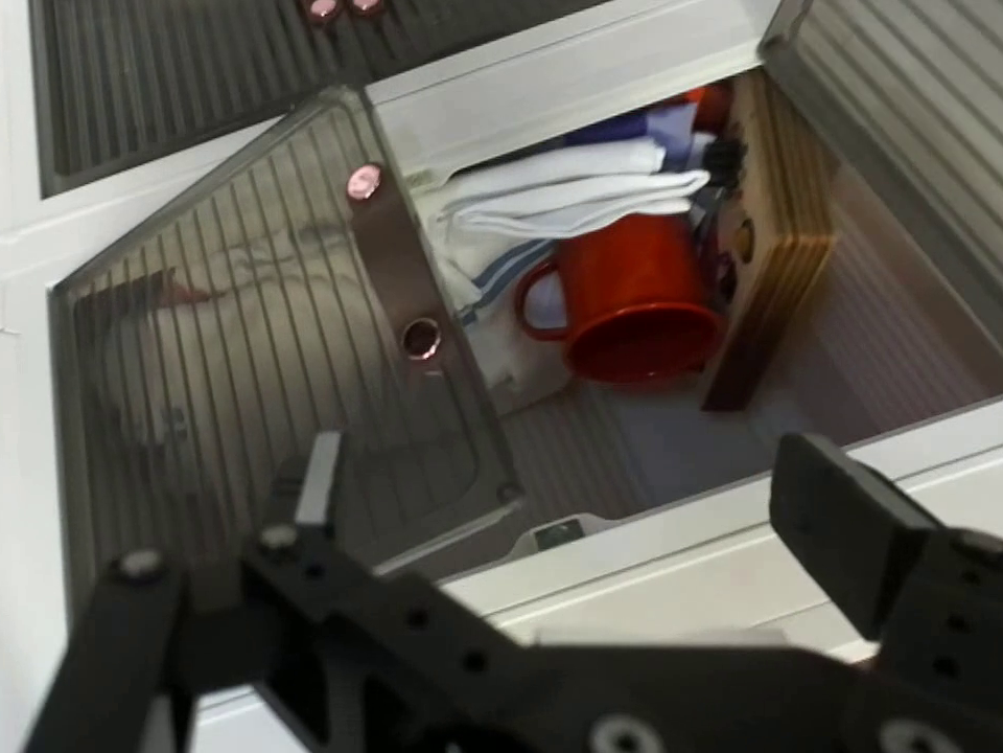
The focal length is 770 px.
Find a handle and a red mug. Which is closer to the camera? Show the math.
Handle: pixel (394, 256), depth: about 30.7 cm
Red mug: pixel (633, 268), depth: about 43.2 cm
Comparison: 30.7 < 43.2
Closer to the camera: handle
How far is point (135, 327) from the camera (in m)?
0.36
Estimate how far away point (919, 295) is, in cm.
39.5
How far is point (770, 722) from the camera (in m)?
0.09
